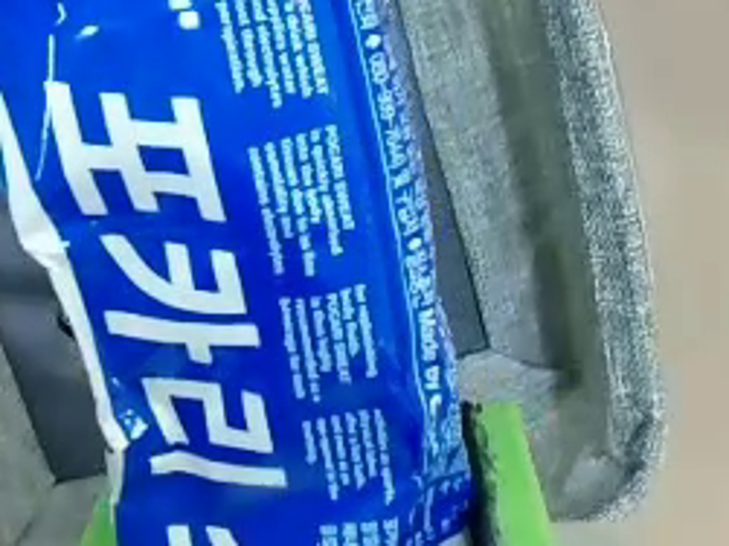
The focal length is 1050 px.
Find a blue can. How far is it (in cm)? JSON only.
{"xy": [190, 79], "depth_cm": 9.6}
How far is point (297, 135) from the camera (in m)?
0.099
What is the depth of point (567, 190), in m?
0.311
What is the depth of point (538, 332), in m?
0.356
